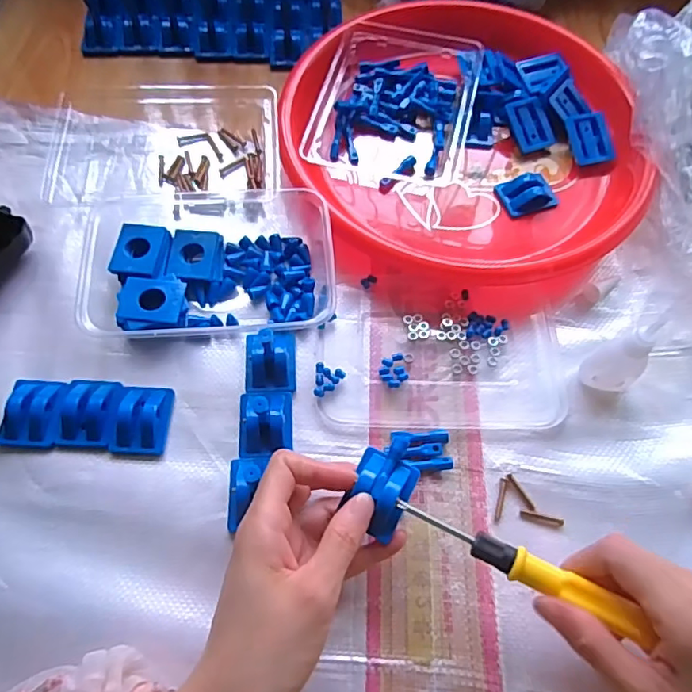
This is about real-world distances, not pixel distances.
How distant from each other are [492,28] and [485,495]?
443 millimetres

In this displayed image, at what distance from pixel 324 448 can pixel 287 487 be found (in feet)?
0.220

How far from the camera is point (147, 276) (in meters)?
0.385

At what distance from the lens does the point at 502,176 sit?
463mm

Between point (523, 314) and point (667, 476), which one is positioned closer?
point (667, 476)

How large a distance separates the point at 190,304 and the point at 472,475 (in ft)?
0.743

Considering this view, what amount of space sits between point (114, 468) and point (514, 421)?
0.259 meters

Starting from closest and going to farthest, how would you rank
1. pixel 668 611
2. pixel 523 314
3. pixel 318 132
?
1. pixel 668 611
2. pixel 523 314
3. pixel 318 132

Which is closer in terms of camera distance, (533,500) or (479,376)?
(533,500)

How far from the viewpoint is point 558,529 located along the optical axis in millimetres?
337

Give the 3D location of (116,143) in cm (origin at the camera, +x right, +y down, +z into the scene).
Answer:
(-19.4, -17.1, 47.0)

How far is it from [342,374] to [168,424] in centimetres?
11.8

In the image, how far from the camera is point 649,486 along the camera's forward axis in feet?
1.137

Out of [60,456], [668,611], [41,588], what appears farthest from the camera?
[60,456]

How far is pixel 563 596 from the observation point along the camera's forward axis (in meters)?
0.273

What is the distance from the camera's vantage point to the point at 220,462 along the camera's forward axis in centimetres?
34.9

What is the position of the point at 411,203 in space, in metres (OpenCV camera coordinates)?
(0.053, -0.116, 0.447)

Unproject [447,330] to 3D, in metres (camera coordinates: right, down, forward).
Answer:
(0.072, -0.011, 0.389)

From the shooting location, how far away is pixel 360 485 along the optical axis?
11.83 inches

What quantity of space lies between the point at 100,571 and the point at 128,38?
1.544ft

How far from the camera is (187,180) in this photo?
1.491 feet

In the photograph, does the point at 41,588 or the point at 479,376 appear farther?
the point at 479,376

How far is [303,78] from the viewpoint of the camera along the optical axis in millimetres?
464
